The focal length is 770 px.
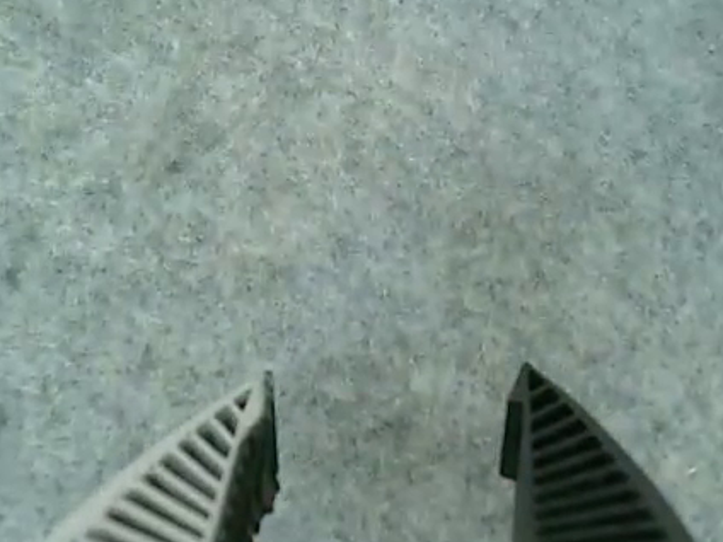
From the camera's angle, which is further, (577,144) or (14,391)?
(577,144)

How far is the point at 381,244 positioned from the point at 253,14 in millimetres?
69

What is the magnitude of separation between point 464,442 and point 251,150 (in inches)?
3.55

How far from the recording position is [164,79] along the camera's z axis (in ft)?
0.636

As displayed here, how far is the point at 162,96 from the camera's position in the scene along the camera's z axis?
19.3 cm

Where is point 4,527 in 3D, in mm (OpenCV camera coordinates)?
(-76, 54, 162)

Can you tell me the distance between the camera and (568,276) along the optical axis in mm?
206

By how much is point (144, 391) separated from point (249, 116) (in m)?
0.073

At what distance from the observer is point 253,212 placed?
0.191 metres

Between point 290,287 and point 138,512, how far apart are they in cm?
9.9

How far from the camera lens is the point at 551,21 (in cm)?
23.3

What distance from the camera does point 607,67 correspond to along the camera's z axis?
233 millimetres

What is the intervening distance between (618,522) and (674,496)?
4.63 inches

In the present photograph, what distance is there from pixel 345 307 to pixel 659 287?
0.088m

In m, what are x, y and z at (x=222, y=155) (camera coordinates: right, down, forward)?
(-0.035, -0.029, 0.193)

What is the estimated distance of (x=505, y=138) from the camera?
214 millimetres

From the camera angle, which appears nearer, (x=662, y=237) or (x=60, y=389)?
(x=60, y=389)

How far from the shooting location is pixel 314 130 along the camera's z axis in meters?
0.200

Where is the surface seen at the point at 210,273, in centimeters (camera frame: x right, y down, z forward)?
(-3.6, 0.1, 18.5)

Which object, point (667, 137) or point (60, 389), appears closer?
point (60, 389)

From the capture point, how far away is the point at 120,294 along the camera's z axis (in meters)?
0.179
